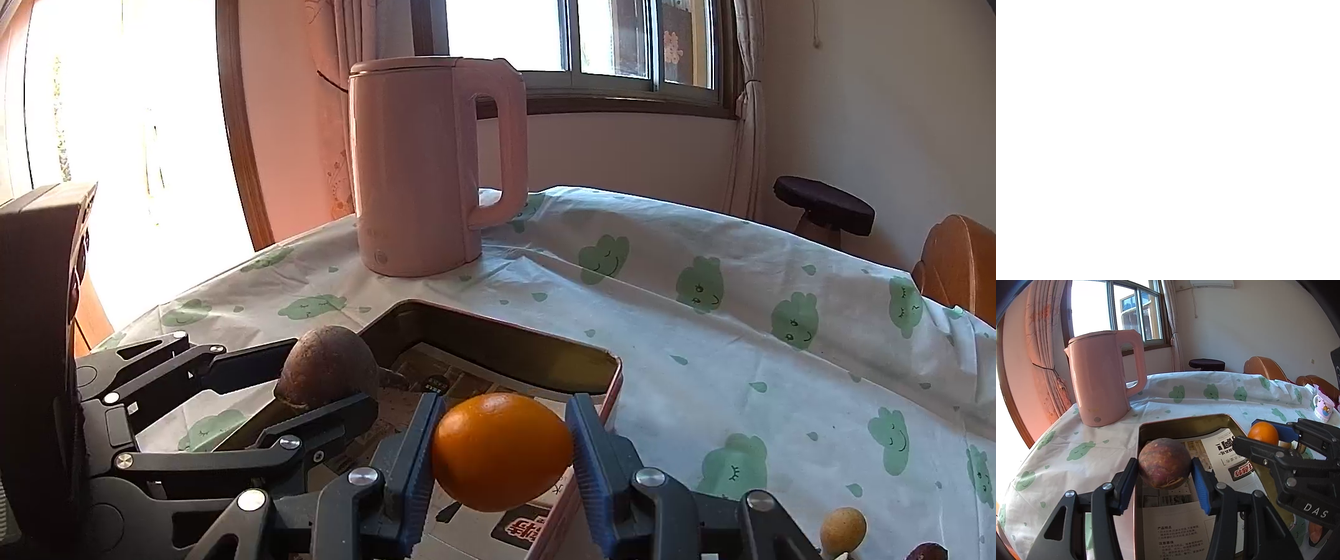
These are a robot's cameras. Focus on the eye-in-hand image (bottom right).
Query: is the brown-purple round fruit seen at (x=1164, y=463) over 0.02 m wide
True or false?
Result: true
Query: Which lies at the greater depth: the brown-purple round fruit seen at (x=1164, y=463) or the pink kettle seen at (x=1101, y=376)?
Result: pink kettle
Query: i need the depth for the open metal tin seen at (x=1179, y=423)
Give it in meters.
Result: 0.206
Query: Let me check the distance from the pink kettle seen at (x=1101, y=376) to the brown-purple round fruit seen at (x=1164, y=463). Give it in meters.
Result: 0.237
